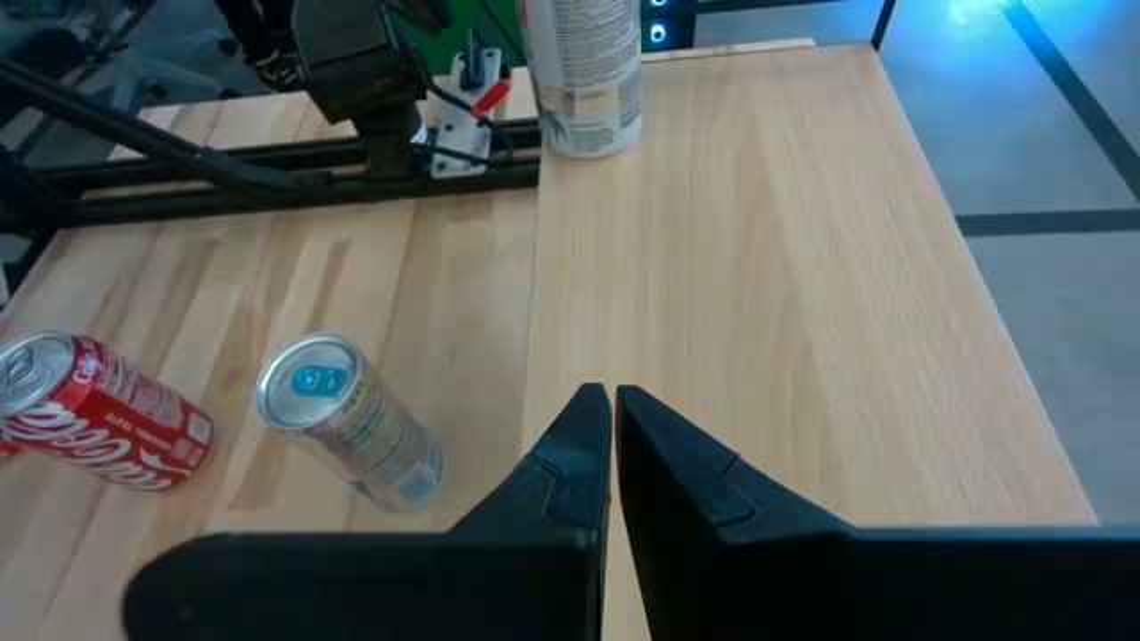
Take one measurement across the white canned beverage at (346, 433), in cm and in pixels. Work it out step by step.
True size ≈ 4.8 cm
Endpoints: (324, 463), (384, 383)
Size in pixels = √((384 - 324)² + (463 - 383)²) = 100 px
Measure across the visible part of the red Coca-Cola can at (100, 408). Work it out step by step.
True size ≈ 6.7 cm
Endpoints: (79, 465), (120, 357)
Size in pixels = √((120 - 79)² + (465 - 357)²) = 116 px
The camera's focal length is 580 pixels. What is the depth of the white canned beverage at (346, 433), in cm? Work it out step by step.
Distance from the camera = focal length · true size / size in pixels = 580 · 4.8 / 100 = 27.8 cm
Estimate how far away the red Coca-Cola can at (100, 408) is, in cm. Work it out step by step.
Distance from the camera = focal length · true size / size in pixels = 580 · 6.7 / 116 = 33.5 cm
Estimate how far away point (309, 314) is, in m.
0.47
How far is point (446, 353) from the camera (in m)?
0.43
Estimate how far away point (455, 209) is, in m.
0.52
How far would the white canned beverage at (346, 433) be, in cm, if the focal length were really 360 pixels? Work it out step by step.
Distance from the camera = focal length · true size / size in pixels = 360 · 4.8 / 100 = 17.3 cm
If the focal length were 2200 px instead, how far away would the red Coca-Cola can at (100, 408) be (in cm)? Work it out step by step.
Distance from the camera = focal length · true size / size in pixels = 2200 · 6.7 / 116 = 127.1 cm
